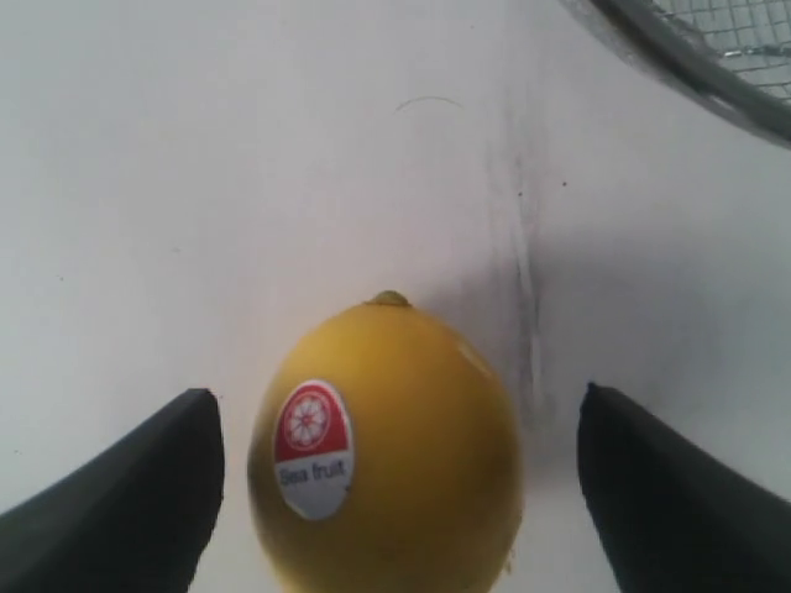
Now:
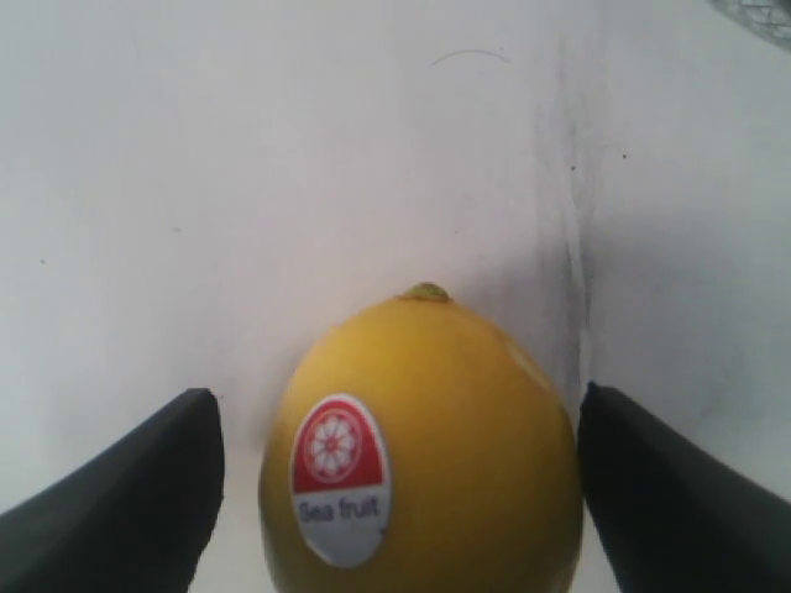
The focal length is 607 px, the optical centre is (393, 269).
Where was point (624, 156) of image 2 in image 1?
[564, 183]
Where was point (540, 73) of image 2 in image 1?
[490, 115]
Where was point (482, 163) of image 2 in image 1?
[442, 191]
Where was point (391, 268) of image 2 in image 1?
[366, 280]
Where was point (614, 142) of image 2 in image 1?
[555, 172]
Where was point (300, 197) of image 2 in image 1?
[289, 220]
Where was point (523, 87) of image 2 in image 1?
[476, 127]
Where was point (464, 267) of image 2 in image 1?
[428, 278]
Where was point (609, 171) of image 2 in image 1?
[551, 196]
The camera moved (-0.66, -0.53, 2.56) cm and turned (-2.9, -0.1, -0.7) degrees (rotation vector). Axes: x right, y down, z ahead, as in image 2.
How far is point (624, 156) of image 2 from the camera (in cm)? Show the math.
Match in image 1: (564, 183)
Lens distortion: small
With the camera's turn undone = (564, 183) rotated by (2.9, 0.1, 0.7) degrees = (568, 153)
Parallax in x = 568 − 624 = -56 px
Pixels from centre = 568 − 393 = 175 px
Depth = (focal length × move right − pixels from centre × move ahead) ÷ parallax = (607 × (-0.66) − 175 × 2.56) ÷ (-56) = (-400.62 − 448) ÷ (-56) = -848.62 ÷ (-56) = 15.2 cm
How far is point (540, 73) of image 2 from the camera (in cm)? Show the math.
Match in image 1: (490, 115)
Lens distortion: small
With the camera's turn undone = (490, 115) rotated by (2.9, 0.1, 0.7) degrees = (495, 83)
Parallax in x = 495 − 540 = -45 px
Pixels from centre = 495 − 393 = 102 px
Depth = (focal length × move right − pixels from centre × move ahead) ÷ parallax = (607 × (-0.66) − 102 × 2.56) ÷ (-45) = (-400.62 − 261.12) ÷ (-45) = -661.74 ÷ (-45) = 14.7 cm
